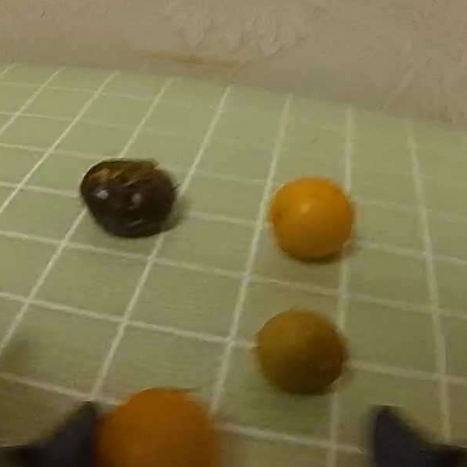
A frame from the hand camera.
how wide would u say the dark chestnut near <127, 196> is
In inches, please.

Just about 1.6 inches.

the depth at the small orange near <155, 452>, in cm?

It's about 12.4 centimeters away.

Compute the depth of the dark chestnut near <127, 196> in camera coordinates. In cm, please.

Approximately 22.7 centimeters.

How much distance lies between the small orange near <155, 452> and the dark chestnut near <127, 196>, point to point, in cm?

Close to 12.8 centimeters.

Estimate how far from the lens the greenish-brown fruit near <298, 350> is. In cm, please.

The greenish-brown fruit near <298, 350> sits about 17.3 centimeters away.

